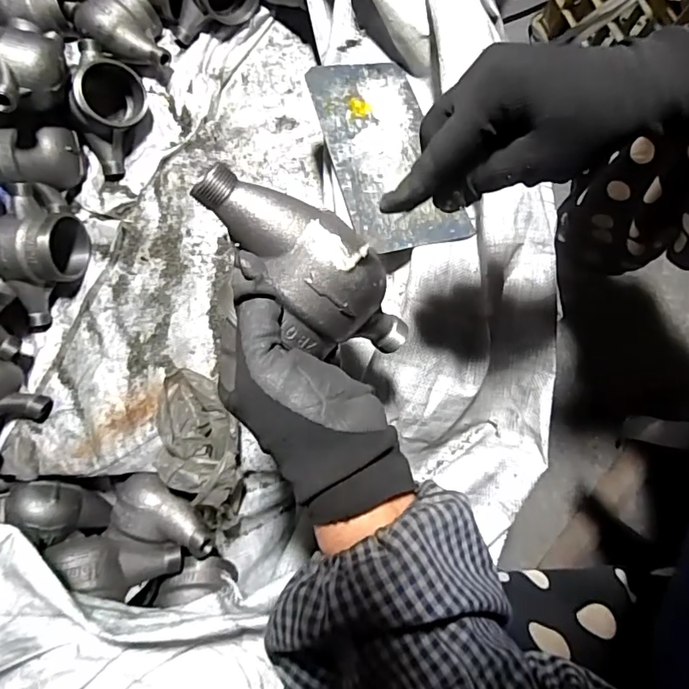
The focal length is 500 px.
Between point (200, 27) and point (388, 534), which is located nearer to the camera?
point (388, 534)

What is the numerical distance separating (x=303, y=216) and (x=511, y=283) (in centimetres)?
26.3

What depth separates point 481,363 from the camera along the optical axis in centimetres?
45.5

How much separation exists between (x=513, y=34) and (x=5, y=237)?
81.8 centimetres

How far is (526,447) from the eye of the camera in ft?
1.55

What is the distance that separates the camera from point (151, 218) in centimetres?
63.2

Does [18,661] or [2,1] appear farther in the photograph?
[2,1]

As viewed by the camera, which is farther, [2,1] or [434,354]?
[2,1]

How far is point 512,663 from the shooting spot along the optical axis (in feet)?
0.80

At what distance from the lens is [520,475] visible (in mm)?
465

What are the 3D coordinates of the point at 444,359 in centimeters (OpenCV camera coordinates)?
(9.0, 1.0, 44.5)

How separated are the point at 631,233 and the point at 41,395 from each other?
652 millimetres

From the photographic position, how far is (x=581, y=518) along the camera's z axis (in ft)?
2.21

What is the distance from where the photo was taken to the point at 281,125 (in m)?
0.64

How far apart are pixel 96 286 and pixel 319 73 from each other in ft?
1.20

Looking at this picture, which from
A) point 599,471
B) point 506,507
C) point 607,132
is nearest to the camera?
point 607,132

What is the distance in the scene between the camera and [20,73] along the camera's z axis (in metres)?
0.51

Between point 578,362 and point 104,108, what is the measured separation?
72.2 cm

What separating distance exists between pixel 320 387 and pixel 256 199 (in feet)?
0.36

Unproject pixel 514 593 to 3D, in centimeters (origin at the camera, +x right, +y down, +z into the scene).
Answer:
(12.1, 16.9, 37.9)

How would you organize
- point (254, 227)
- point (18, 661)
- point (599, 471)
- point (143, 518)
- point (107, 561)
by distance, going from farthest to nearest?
point (599, 471) → point (143, 518) → point (107, 561) → point (18, 661) → point (254, 227)

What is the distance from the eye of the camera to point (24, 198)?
0.56 m

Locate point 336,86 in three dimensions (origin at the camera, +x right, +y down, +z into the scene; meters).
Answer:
(-0.009, -0.285, 0.512)
